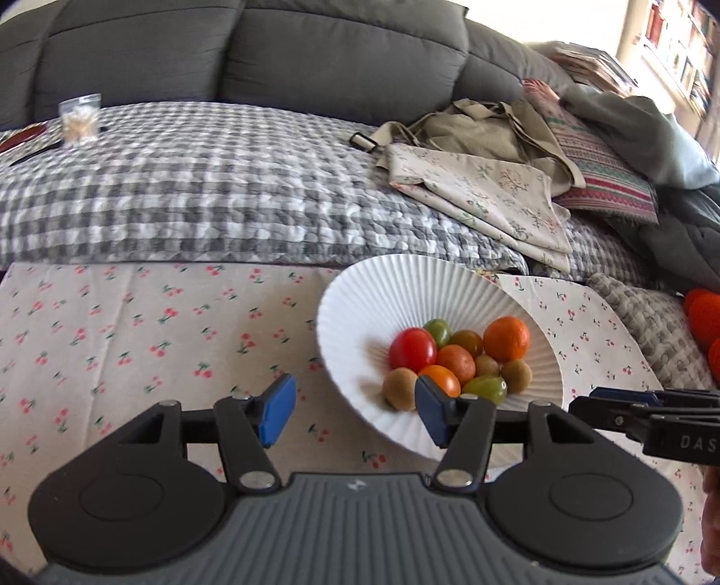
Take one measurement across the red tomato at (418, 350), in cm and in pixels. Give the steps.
Physical size ≈ 3.6 cm
Edge pixels: (389, 350), (436, 350)
Apparent size = 436 - 389 = 47 px
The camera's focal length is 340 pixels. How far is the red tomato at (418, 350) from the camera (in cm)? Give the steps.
Depth = focal length · physical size / apparent size = 340 · 3.6 / 47 = 26.0 cm
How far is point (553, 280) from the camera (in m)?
0.407
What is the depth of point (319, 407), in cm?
23.0
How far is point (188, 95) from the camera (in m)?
0.602
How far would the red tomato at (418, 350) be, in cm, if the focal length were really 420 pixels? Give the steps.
Depth = focal length · physical size / apparent size = 420 · 3.6 / 47 = 32.2 cm
